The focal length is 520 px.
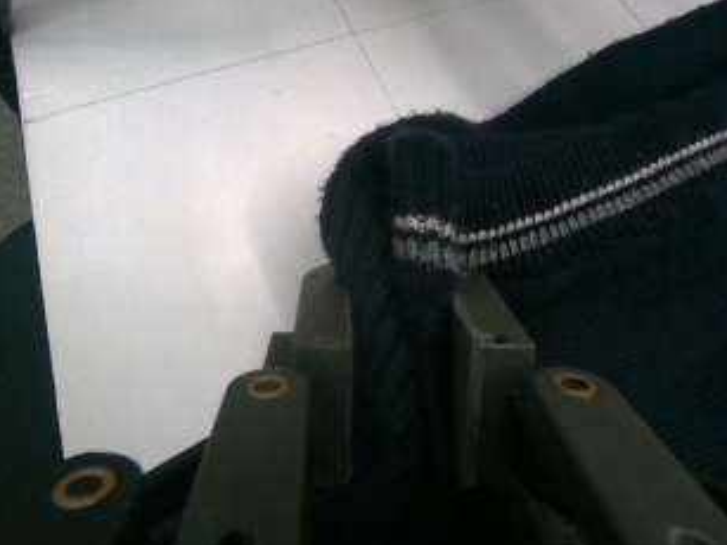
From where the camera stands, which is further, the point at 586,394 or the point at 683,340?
the point at 683,340

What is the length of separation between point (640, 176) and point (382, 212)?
0.063 meters

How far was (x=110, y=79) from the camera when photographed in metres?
0.160

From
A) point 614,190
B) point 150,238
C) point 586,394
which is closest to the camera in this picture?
point 586,394

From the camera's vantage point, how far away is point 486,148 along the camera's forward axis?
121 mm

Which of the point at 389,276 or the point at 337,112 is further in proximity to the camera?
the point at 337,112

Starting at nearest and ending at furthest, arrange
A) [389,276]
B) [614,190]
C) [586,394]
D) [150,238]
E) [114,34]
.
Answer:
1. [586,394]
2. [389,276]
3. [614,190]
4. [150,238]
5. [114,34]

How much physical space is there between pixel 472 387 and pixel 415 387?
1.1cm

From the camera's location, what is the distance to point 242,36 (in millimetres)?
168

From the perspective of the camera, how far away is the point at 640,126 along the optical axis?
0.123 m

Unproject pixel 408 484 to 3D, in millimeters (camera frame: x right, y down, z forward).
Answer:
(7, 34, 82)

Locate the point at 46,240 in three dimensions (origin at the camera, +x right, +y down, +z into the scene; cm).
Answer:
(-8.7, -0.9, 13.7)

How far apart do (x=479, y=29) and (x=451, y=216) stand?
0.350 feet

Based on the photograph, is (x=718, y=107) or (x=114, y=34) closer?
(x=718, y=107)

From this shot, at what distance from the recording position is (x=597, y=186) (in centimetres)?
11.5

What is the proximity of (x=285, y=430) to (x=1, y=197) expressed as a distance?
3.481 ft

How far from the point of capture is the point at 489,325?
8.2 cm

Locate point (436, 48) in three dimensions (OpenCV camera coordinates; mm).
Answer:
(24, -73, 168)

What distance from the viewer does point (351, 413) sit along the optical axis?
3.28 inches

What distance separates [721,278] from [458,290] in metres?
0.064

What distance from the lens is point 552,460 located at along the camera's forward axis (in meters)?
0.061

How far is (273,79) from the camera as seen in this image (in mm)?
162

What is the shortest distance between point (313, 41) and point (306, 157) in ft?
0.151
